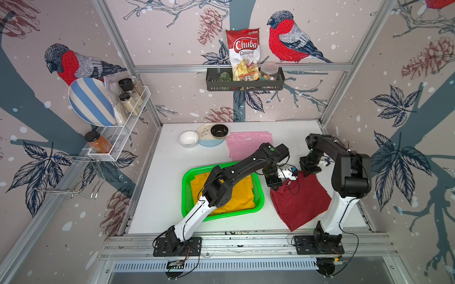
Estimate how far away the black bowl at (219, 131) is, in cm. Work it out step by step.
Actual span ≈ 11.8 cm
Edges: (210, 131), (228, 131)
Span in pixels = 228 − 210 = 18 px
Focal length ≈ 170 px
Distance from the camera = focal length × actual span / span in pixels = 170 × 11.8 / 18 = 111.4 cm
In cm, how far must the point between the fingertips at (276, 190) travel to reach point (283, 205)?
8.2
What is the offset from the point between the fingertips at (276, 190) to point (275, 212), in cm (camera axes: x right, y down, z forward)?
-0.3, 10.8, 0.8
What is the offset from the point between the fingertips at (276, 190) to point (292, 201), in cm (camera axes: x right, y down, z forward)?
9.1, 6.2, 3.3
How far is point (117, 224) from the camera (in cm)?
83.1
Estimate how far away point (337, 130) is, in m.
1.128
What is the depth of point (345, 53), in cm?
91.6
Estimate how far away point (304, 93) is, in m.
1.136
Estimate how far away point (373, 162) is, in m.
0.840
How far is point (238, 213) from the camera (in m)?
0.744
